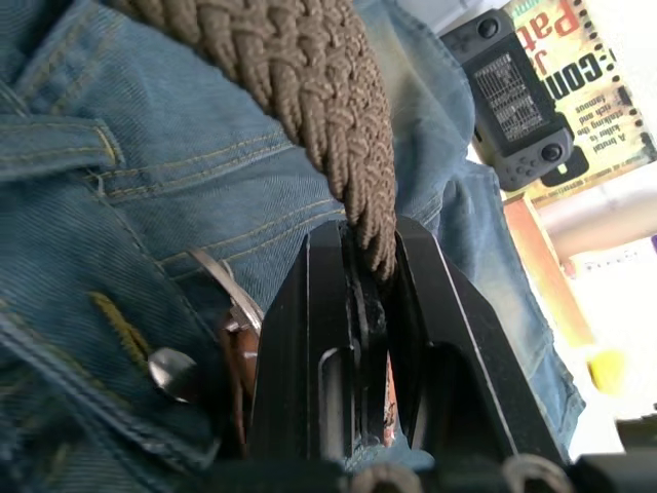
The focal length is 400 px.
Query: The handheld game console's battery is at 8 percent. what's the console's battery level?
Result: 8 percent
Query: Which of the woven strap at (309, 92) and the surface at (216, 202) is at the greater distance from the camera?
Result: the surface at (216, 202)
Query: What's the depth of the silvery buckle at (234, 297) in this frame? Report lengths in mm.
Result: around 118 millimetres
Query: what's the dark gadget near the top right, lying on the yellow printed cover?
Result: It's a handheld game console with a control stick on each side.
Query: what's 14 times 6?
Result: 84
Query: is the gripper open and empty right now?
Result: No, its jaws are closed on a braided strap.
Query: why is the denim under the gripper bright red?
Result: It isn't red, the denim is blue.
